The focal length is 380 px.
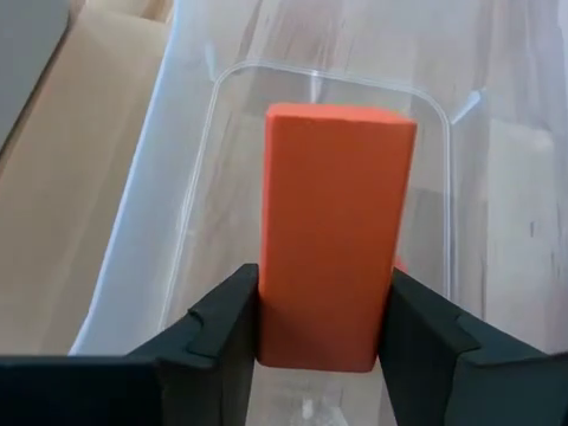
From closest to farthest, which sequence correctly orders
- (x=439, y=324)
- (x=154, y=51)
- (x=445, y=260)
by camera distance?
(x=439, y=324), (x=445, y=260), (x=154, y=51)

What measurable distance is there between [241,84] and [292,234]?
0.432ft

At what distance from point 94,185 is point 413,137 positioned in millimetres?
144

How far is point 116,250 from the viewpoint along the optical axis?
0.526ft

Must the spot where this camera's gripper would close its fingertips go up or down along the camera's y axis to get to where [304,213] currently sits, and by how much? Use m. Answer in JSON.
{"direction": "up", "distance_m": 0.020}

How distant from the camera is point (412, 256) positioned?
6.79 inches

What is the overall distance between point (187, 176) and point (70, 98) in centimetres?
7.0

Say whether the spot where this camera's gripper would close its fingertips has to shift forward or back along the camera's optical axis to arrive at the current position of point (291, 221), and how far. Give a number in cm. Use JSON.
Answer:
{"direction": "back", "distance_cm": 2.8}

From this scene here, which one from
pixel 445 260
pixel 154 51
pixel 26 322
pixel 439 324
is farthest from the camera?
pixel 154 51

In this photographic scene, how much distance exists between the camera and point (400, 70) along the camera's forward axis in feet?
0.671

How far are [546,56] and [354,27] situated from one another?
11.2cm

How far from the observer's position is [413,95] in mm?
200

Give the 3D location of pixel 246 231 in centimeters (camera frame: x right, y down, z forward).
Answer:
(-1.6, 0.8, 16.9)

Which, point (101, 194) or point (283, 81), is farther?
point (283, 81)

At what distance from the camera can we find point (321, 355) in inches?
3.62

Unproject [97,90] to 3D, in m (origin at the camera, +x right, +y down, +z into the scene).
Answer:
(-0.090, -0.059, 0.184)

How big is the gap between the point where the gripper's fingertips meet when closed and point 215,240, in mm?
69

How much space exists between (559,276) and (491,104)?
93mm

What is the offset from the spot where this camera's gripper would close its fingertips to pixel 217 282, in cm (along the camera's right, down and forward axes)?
(-3.7, 0.9, 5.1)

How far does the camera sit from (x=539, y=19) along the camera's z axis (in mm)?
228

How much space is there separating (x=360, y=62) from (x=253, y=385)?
166mm

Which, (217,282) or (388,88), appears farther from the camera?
(388,88)

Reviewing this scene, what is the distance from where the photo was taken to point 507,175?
0.191 m

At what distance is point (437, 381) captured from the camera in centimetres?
6.6

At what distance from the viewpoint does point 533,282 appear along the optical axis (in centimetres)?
17.4

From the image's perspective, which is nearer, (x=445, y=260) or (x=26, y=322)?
(x=26, y=322)

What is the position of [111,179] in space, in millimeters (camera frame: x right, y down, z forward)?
(-77, -15, 170)
